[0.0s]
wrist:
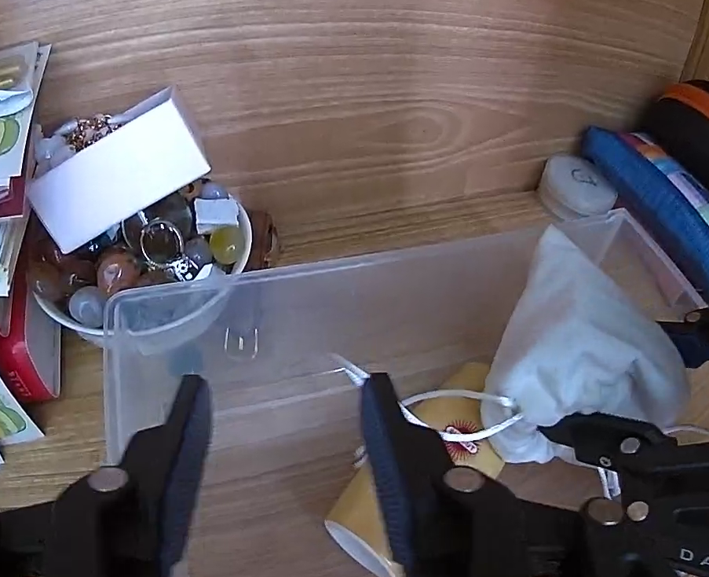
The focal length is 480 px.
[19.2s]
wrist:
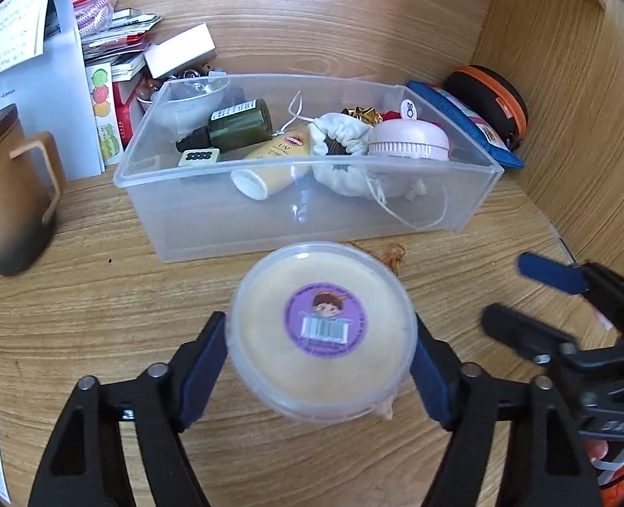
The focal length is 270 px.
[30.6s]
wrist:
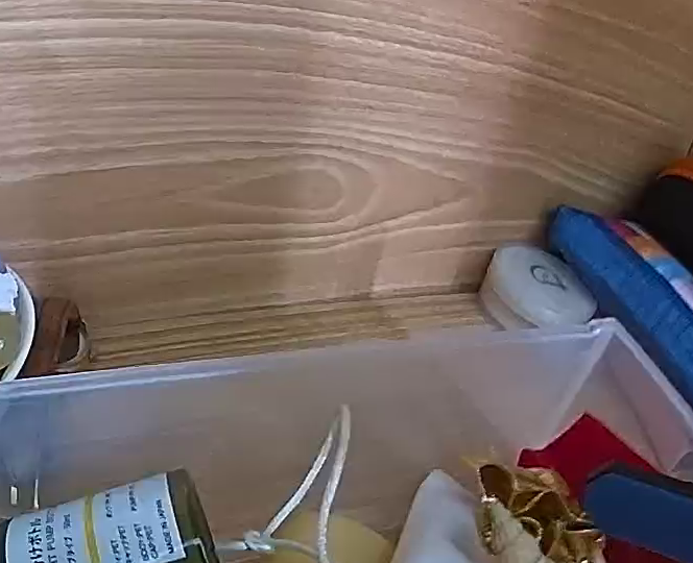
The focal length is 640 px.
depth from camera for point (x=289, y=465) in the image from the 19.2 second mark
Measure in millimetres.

103mm

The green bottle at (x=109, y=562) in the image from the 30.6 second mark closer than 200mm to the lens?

Yes

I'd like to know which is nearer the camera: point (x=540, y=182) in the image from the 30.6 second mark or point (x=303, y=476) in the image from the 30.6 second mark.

Point (x=303, y=476) in the image from the 30.6 second mark

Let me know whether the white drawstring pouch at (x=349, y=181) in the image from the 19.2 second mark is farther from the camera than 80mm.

Yes

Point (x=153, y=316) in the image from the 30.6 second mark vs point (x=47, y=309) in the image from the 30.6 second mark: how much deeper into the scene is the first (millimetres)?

47mm

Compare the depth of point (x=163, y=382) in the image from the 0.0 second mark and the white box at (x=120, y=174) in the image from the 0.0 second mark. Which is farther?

Point (x=163, y=382) in the image from the 0.0 second mark

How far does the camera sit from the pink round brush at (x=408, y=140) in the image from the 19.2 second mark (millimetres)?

164mm

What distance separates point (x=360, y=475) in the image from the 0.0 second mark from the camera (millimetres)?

177mm

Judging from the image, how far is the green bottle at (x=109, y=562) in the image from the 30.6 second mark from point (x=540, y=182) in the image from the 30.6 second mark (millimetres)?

304mm

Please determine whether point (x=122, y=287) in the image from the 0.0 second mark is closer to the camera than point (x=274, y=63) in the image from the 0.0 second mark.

Yes

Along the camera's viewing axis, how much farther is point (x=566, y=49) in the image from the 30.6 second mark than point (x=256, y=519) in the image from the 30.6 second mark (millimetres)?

133mm

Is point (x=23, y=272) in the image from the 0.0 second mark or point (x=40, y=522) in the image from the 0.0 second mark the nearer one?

Point (x=40, y=522) in the image from the 0.0 second mark

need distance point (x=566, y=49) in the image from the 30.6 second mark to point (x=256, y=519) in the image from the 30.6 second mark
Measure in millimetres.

272mm

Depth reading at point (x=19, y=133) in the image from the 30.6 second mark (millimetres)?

200mm

